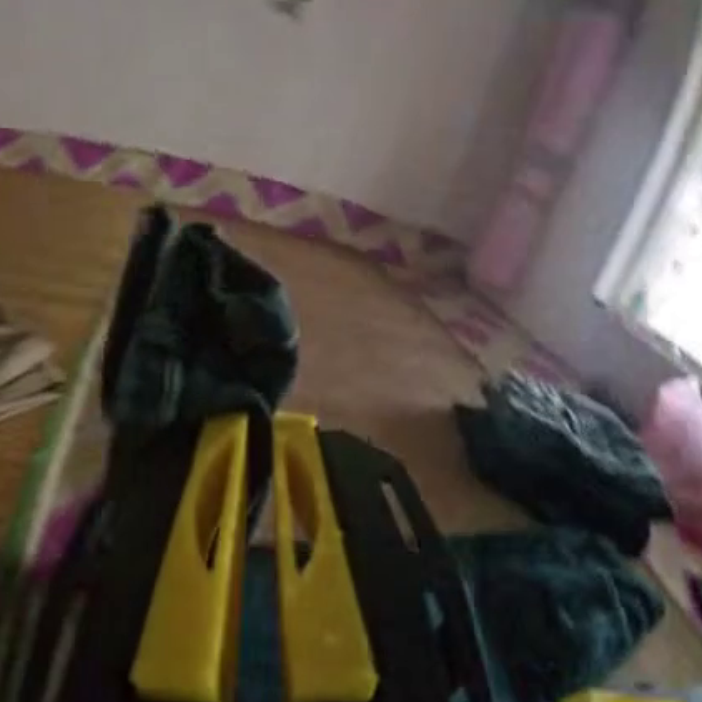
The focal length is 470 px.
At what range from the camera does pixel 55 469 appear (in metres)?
0.530

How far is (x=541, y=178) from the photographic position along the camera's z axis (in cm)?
221.7

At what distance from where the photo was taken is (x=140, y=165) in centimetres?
197.6

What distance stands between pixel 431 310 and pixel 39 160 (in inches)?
75.02

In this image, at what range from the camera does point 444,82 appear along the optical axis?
7.180ft

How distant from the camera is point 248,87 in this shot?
1965 millimetres

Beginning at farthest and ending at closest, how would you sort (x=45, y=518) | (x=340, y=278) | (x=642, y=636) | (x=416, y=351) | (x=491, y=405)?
(x=340, y=278), (x=416, y=351), (x=491, y=405), (x=642, y=636), (x=45, y=518)

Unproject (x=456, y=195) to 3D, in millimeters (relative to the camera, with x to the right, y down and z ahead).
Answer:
(590, -851, 2512)

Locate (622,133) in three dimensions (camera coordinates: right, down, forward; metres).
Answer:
(1.310, -1.039, 1.946)

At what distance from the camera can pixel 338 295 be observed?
1658mm

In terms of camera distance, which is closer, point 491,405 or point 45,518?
point 45,518

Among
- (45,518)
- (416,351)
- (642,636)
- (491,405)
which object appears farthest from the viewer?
(416,351)

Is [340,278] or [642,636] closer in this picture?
[642,636]

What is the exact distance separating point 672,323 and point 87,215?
2.338 metres

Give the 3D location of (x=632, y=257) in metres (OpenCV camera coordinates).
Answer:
(1.283, -0.445, 1.943)

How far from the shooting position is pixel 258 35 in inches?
73.12

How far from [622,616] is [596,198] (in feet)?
6.392

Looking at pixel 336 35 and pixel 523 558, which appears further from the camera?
pixel 336 35

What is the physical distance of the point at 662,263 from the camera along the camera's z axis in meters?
1.843

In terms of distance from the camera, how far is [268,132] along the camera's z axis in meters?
2.099

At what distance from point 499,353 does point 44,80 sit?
89.67 inches

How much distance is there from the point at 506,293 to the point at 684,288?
912 mm

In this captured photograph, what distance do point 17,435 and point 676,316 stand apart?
225.1cm
